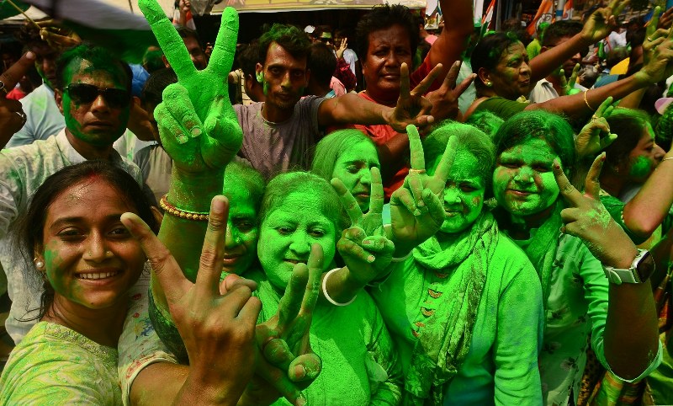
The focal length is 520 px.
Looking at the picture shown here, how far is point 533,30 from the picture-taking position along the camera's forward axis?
29.6 ft

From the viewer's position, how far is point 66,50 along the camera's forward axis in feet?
9.27

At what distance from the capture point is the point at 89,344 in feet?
5.57

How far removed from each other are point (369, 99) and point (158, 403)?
2146 millimetres

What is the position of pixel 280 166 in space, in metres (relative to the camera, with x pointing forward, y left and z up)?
(2.98, 0.32, 0.21)

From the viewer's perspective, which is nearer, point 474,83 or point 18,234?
point 18,234

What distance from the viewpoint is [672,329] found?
3.16 metres

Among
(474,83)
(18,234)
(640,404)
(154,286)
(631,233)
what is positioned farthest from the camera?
(474,83)

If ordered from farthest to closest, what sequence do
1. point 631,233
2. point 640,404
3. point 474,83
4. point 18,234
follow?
1. point 474,83
2. point 640,404
3. point 631,233
4. point 18,234

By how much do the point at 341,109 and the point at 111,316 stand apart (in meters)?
1.66

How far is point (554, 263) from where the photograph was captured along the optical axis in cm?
224

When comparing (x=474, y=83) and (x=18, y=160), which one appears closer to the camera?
(x=18, y=160)

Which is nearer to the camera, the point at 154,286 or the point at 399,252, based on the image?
the point at 154,286

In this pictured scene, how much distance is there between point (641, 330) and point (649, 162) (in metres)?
1.71

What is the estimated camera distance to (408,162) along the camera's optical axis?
2.75 m

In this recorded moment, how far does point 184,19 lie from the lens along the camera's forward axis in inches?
169

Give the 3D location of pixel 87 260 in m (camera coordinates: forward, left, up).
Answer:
(1.62, 0.78, -0.18)

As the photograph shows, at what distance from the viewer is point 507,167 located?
2.21 m

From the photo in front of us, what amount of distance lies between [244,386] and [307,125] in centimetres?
209

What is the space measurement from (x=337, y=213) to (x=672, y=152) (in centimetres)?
166

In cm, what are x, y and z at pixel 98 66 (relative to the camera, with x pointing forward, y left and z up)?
(268, 124, 71)

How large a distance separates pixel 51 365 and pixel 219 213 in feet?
2.55

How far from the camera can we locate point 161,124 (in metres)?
1.29
